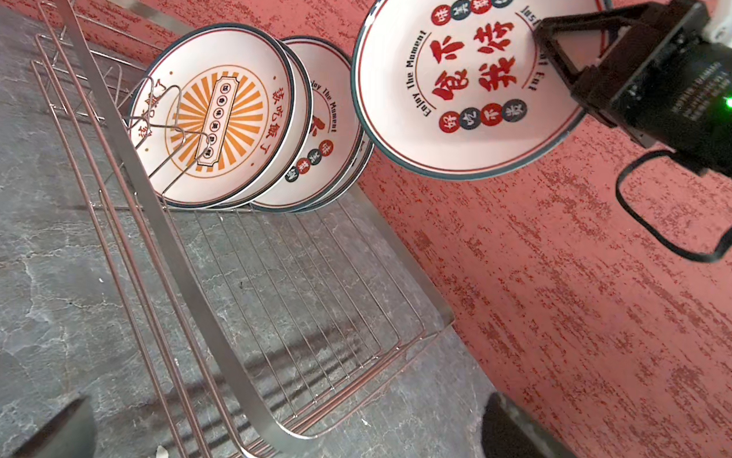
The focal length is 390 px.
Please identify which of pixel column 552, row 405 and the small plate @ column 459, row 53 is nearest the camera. The small plate @ column 459, row 53 is nearer the lens.
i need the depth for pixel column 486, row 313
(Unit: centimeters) About 81.7 centimeters from the camera.
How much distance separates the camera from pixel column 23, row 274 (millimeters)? The depth is 222 millimeters.
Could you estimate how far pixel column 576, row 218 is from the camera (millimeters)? Depth: 755 millimeters.
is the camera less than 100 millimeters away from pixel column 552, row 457 Yes
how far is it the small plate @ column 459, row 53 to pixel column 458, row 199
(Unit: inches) The distance is about 19.8 inches.
